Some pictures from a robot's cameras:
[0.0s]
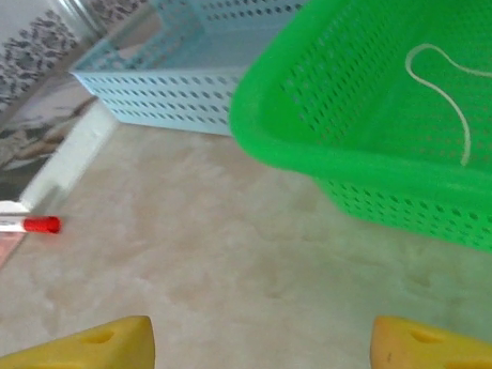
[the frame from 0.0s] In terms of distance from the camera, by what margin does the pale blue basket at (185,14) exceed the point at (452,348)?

Looks like 19.3 in.

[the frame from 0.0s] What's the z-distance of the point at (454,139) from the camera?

Roughly 10.7 in.

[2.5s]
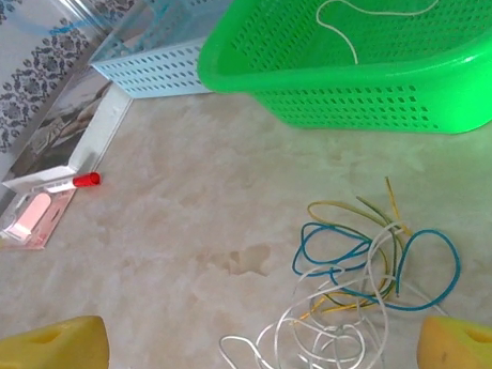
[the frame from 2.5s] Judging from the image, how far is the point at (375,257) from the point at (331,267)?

They're about 1.2 in apart.

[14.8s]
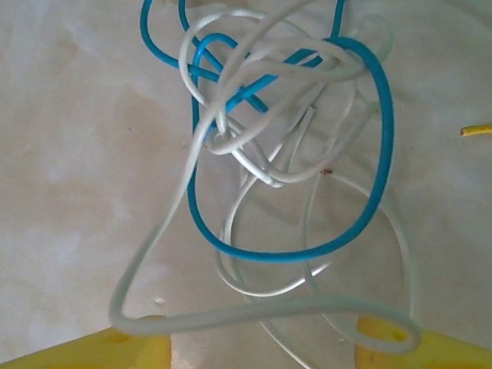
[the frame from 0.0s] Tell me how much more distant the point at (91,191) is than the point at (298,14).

Approximately 6.1 in.

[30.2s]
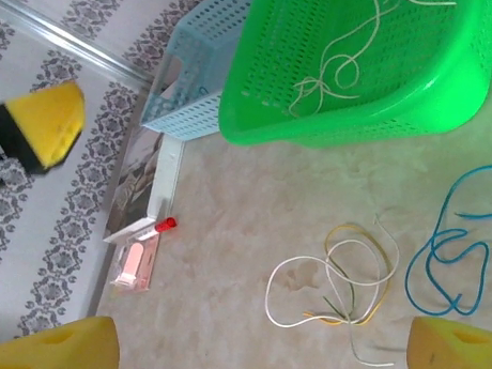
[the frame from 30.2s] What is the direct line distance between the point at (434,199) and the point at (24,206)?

Around 28.8 in.

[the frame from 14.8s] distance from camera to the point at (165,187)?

It's roughly 4.7 in from the lens.

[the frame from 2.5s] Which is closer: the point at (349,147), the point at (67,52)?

That would be the point at (349,147).

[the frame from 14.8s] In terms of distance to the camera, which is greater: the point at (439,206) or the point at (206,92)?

Looks like the point at (206,92).

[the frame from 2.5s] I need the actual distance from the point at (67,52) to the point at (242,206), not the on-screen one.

~25.2 in

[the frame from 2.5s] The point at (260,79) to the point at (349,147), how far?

Looks like 4.0 in.

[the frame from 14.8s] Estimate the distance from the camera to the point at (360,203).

Close to 4.0 in.

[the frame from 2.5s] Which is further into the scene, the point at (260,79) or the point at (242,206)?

The point at (242,206) lies farther out.

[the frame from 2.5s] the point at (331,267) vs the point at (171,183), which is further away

It's the point at (171,183).

